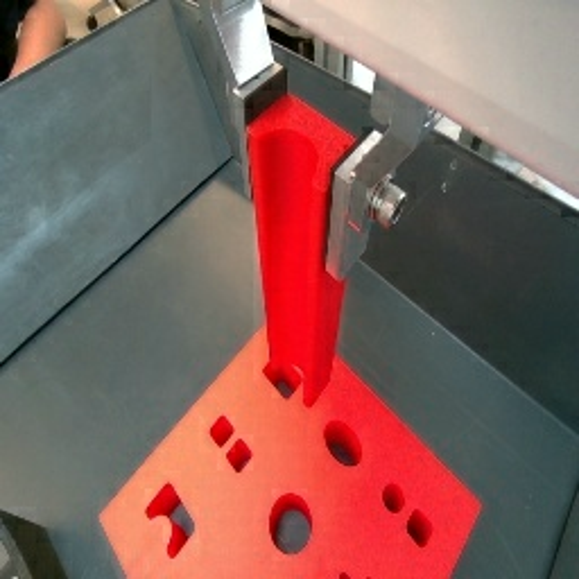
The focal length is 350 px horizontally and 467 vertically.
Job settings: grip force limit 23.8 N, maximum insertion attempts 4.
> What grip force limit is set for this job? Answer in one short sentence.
The grip force limit is 23.8 N.
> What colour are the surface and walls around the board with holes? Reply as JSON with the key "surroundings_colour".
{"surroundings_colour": "grey"}
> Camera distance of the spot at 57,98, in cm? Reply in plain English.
I'd say 45.9 centimetres.
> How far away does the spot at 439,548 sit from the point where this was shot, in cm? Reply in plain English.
The spot at 439,548 sits about 27.1 centimetres away.
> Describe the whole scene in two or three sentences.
A metal gripper holds a long red piece with a curved groove running along its length. Below it is a flat red board with cut-outs of several shapes, inside a grey bin or enclosure. Part of a person's arm shows in the top left corner.
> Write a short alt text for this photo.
Gripper holding grooved red piece over red board
